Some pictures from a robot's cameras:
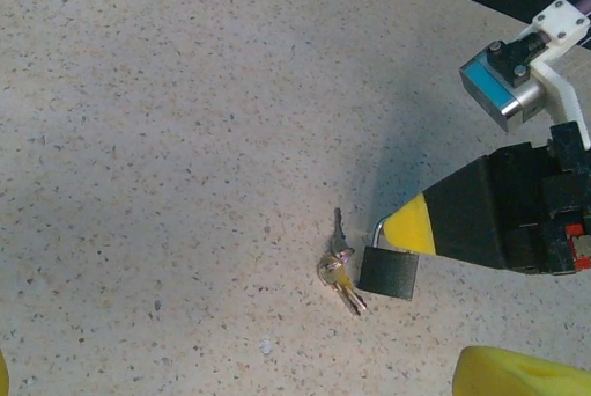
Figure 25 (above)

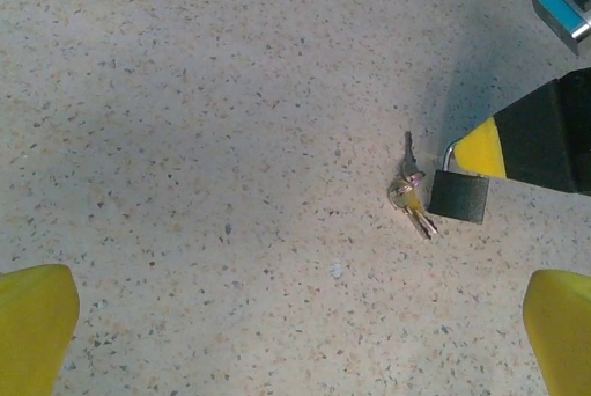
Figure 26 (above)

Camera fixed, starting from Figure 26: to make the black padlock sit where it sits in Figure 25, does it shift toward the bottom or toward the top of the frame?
Toward the bottom.
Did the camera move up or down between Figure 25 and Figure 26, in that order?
Down.
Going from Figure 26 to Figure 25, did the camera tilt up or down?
Up.
